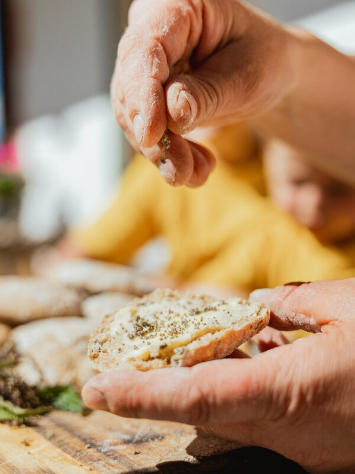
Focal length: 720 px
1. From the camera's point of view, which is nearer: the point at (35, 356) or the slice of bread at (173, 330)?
The slice of bread at (173, 330).
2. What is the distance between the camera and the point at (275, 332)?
344 millimetres.
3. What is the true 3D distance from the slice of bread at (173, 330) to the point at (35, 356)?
120 millimetres.
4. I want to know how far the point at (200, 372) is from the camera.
269 millimetres.
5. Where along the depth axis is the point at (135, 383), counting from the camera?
268 millimetres.
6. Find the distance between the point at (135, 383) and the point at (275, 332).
98 millimetres.
